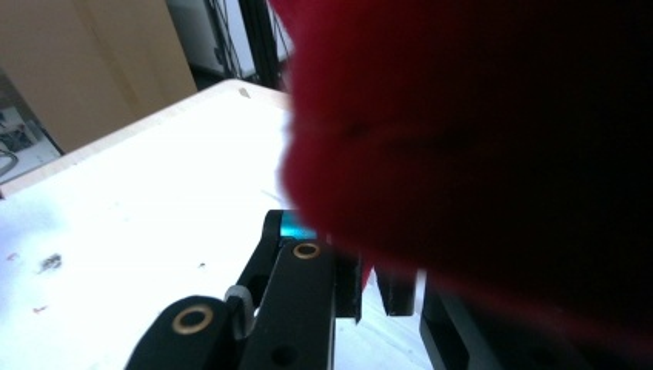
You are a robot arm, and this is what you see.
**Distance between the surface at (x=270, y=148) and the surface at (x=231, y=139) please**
Around 6.8 cm

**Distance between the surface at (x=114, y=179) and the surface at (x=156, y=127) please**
Around 13.7 cm

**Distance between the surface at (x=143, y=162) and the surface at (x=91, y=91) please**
Around 142.7 cm

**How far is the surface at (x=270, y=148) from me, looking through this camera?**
Around 43.4 cm

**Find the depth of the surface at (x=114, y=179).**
Around 42.2 cm

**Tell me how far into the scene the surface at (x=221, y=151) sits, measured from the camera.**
Around 44.4 cm

